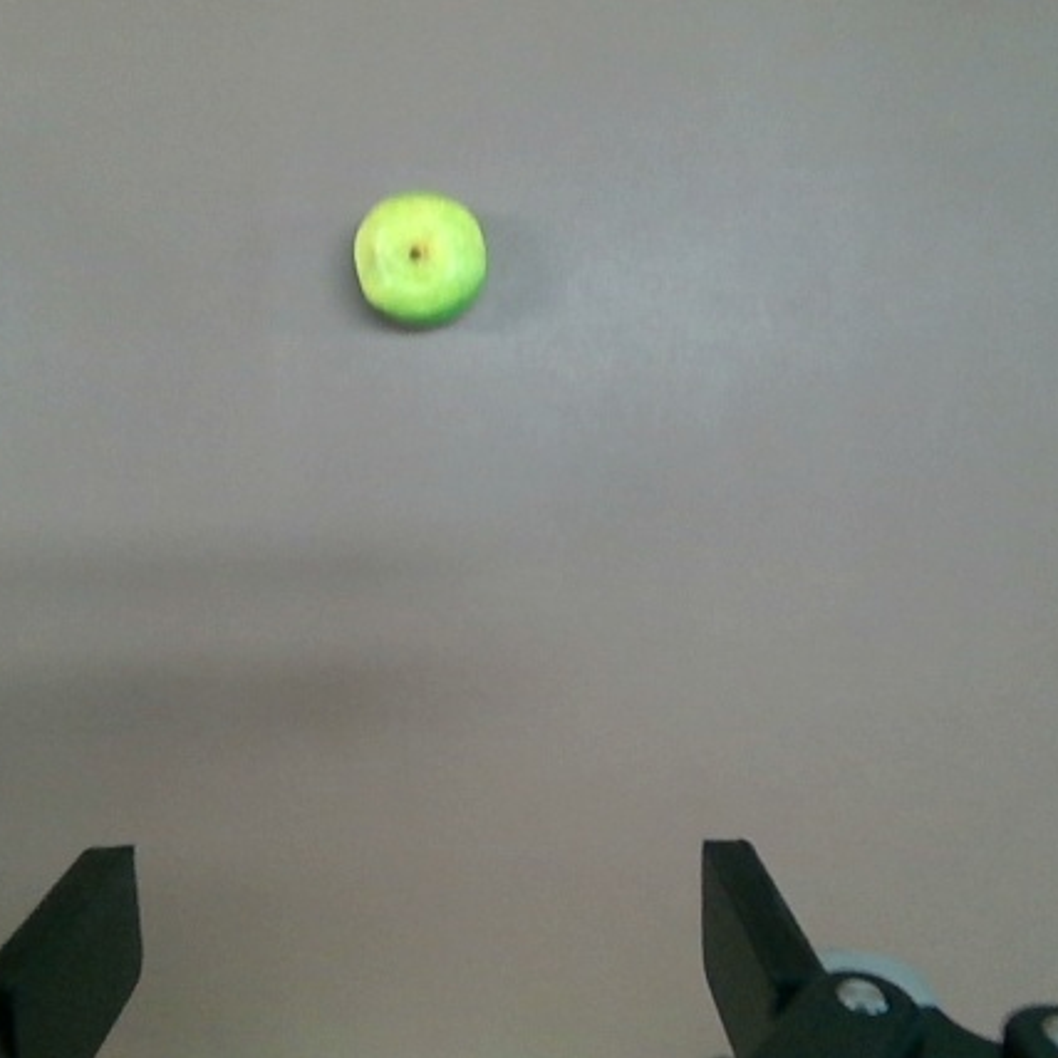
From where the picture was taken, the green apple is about 0.56 metres away.
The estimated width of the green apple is 0.08 metres.
